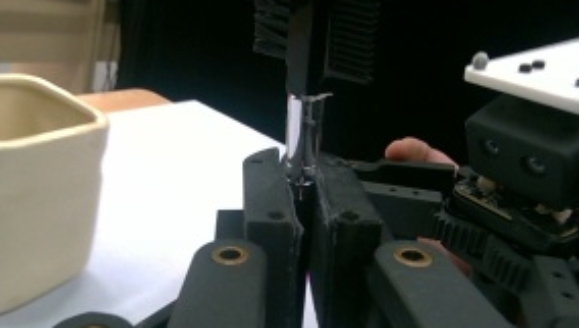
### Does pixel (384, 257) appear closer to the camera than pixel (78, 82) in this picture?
yes

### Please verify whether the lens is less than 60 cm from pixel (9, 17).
no

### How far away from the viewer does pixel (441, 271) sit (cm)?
7.2 cm

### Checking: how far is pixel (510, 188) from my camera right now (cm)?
18.3 cm

